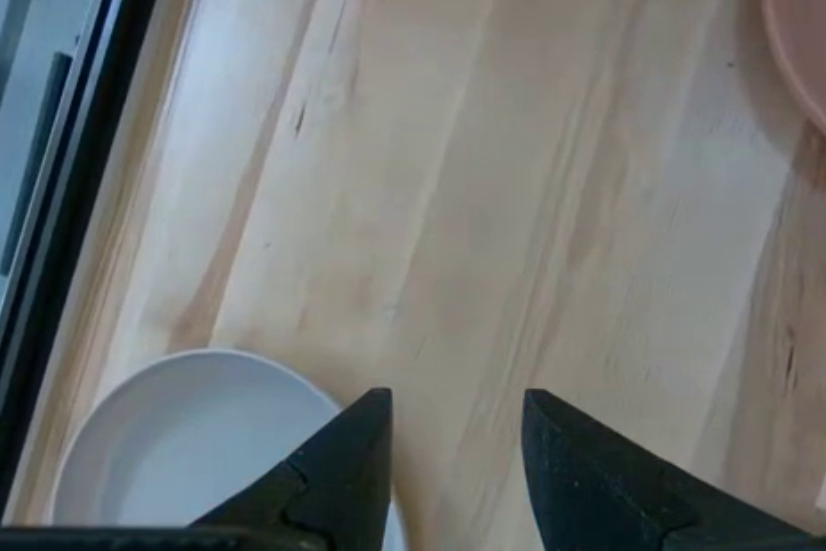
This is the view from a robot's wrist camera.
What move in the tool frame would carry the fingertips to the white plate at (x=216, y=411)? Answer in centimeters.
It's 10.7 cm left, 8.6 cm down and 15.5 cm forward.
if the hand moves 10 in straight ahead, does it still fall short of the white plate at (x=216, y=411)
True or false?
false
